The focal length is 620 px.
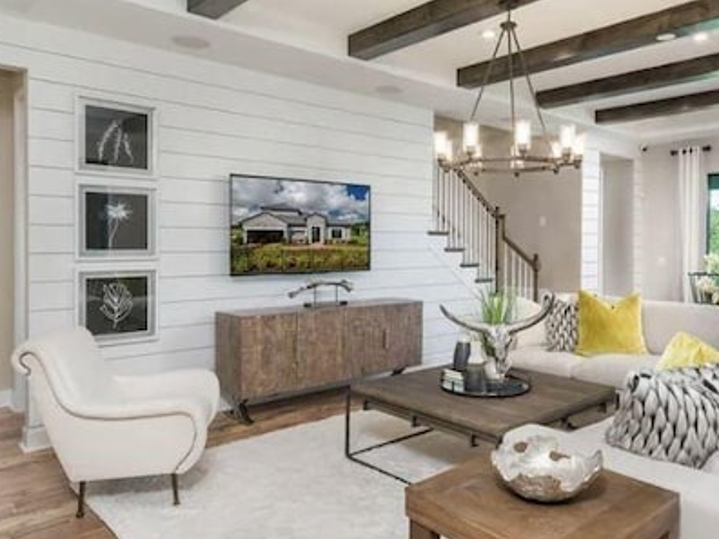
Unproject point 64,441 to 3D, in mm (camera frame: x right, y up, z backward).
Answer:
(-1417, -837, -3158)

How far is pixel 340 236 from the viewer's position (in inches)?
217

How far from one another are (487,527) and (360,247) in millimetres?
4135

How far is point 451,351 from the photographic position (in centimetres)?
648

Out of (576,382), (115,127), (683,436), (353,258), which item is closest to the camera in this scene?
(683,436)

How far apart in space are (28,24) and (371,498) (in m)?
3.59

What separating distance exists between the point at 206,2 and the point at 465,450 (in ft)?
10.4

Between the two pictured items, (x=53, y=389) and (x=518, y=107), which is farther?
(x=518, y=107)

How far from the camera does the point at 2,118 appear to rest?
5.13 metres

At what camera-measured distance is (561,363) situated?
175 inches

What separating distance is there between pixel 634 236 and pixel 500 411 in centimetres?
636

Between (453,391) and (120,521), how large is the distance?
5.90ft

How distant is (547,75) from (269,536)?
15.0ft

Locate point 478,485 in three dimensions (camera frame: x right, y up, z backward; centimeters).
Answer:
(37, -66, -186)

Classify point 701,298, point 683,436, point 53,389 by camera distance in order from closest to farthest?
point 683,436 → point 53,389 → point 701,298

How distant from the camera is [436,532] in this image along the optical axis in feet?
5.76

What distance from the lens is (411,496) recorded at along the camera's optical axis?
1806 millimetres

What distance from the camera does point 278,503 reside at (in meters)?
3.19

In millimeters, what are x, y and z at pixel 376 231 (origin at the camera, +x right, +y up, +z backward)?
(176, 362, -5875)

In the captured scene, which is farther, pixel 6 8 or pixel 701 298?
pixel 701 298

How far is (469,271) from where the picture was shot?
6668 millimetres

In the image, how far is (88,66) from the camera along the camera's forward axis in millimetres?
4351

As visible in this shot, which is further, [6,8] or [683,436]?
[6,8]
